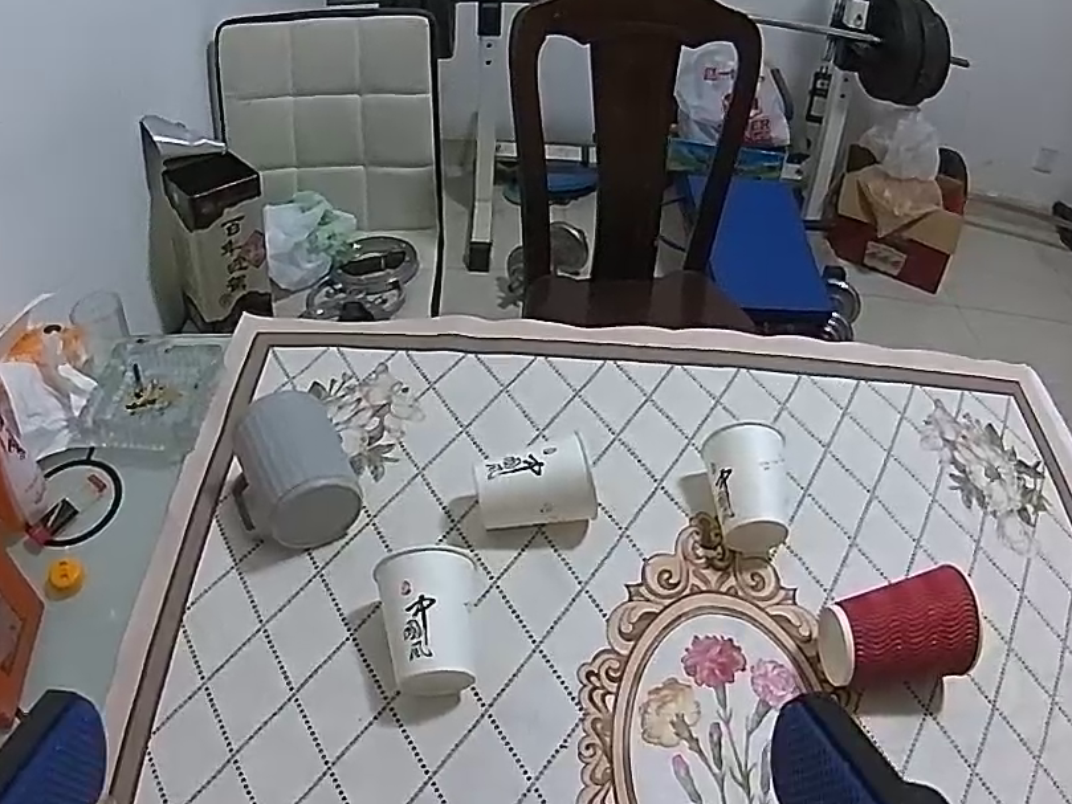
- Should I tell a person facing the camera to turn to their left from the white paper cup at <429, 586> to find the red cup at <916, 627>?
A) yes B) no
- A)
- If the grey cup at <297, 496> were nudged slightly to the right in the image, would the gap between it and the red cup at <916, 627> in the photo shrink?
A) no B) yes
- B)
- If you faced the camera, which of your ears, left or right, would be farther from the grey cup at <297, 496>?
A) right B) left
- B)
